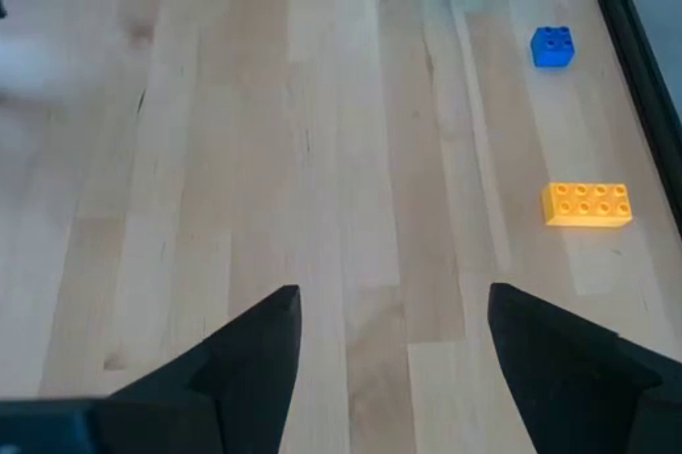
Input: If the image were rotated a full 360 degrees, which side would the yellow-orange block @ 582,204 be on, right or left?
Output: Right
Input: In a selfie-style mirrored version of this photo, is the yellow-orange block @ 582,204 on the right side?
Output: No
